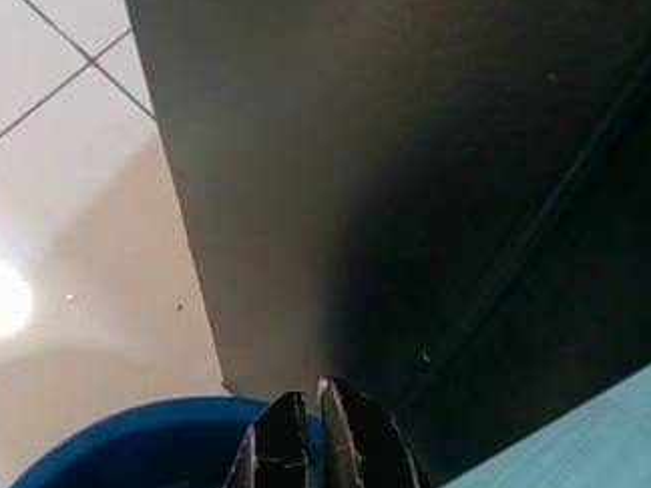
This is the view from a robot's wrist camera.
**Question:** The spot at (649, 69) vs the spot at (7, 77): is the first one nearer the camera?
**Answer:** yes

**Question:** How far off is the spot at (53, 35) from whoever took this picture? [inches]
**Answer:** 34.7 inches

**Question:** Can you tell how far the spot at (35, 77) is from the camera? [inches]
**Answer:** 33.9 inches

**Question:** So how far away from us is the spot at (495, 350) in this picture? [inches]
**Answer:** 8.4 inches

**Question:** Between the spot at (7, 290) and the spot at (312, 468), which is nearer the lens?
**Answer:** the spot at (312, 468)

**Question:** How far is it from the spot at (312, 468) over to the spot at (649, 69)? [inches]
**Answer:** 3.3 inches

